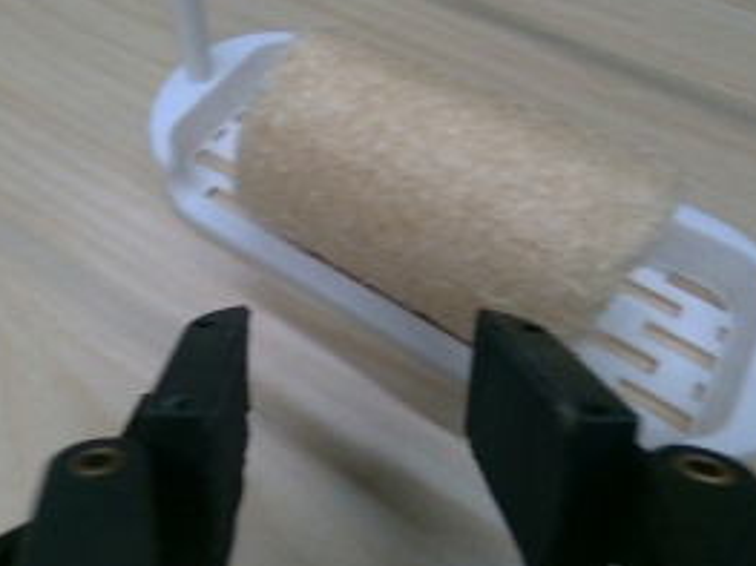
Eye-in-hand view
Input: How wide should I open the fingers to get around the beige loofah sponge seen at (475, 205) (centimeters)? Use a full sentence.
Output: For the beige loofah sponge seen at (475, 205), the width is 4.4 cm.
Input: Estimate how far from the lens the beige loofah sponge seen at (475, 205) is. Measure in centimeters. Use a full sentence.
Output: In this image, the depth of the beige loofah sponge seen at (475, 205) is roughly 11.2 cm.
